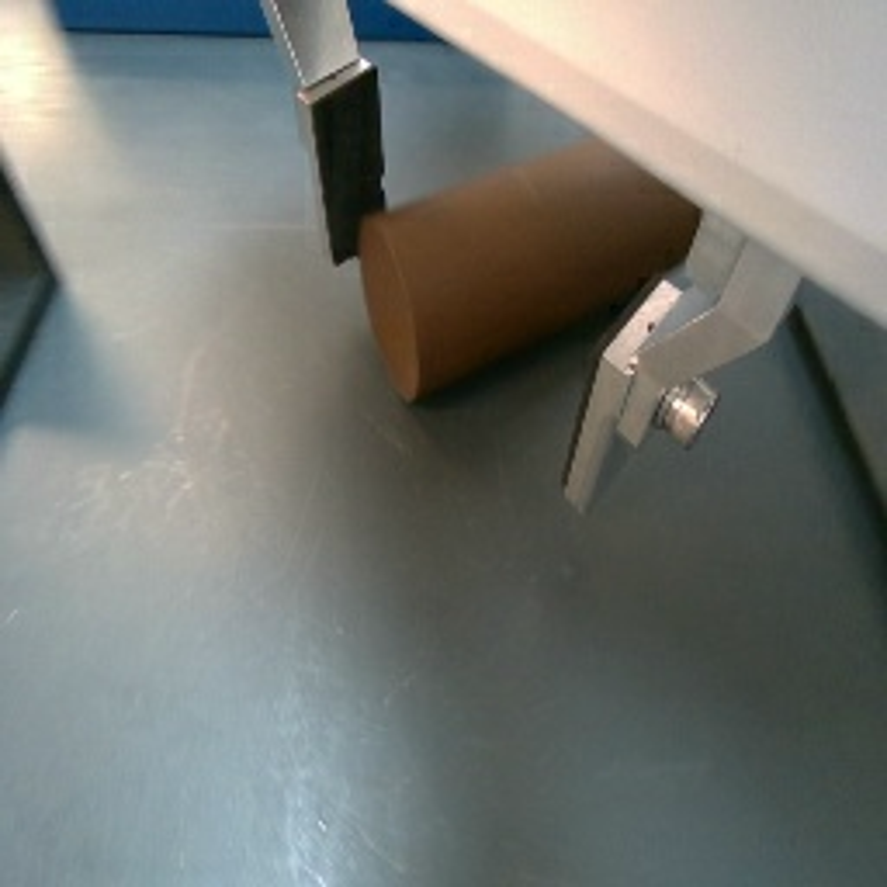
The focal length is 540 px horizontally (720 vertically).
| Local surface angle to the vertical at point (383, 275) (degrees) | 2° |
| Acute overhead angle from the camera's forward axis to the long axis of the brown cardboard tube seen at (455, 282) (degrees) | 66° |
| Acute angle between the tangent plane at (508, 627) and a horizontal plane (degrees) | 0° |
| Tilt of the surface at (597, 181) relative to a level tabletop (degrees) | 17° |
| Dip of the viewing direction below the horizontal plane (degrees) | 53° |
